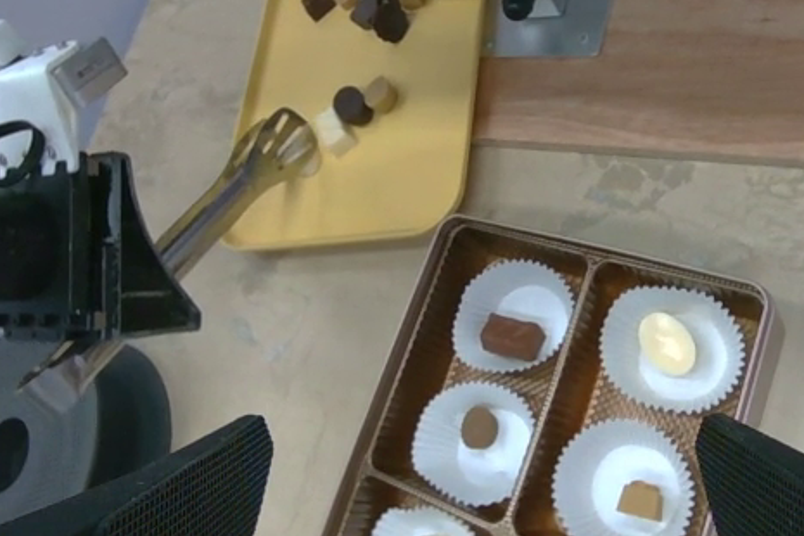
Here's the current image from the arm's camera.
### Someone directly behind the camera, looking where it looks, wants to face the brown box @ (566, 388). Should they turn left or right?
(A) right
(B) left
(A) right

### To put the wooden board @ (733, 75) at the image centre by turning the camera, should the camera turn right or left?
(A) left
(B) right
(B) right

